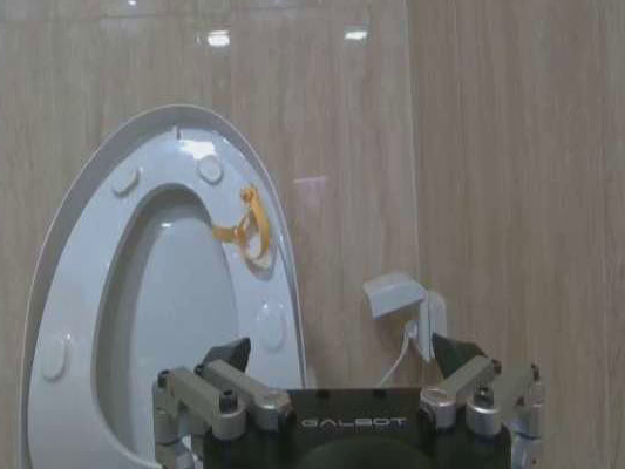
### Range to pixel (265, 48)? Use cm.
84.4 centimeters

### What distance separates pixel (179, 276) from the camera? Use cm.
59.1 centimeters

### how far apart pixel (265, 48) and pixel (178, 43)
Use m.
0.185 meters

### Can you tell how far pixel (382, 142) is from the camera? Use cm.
87.1 centimeters

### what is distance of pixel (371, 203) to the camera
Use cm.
87.6 centimeters

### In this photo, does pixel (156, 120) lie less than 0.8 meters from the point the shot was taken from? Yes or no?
yes

